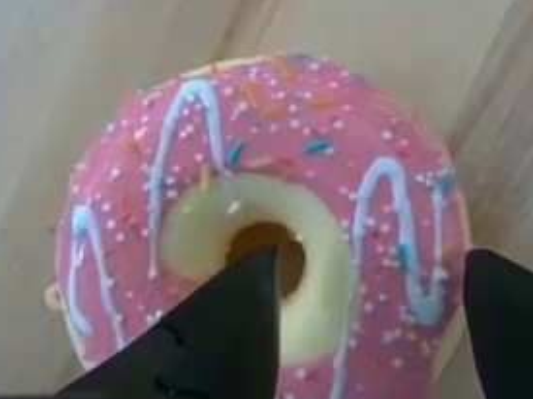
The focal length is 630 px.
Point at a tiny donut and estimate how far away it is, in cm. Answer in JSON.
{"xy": [264, 152], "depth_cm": 10.9}
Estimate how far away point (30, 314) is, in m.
0.148
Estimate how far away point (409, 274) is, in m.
0.107
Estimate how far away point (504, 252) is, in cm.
13.5
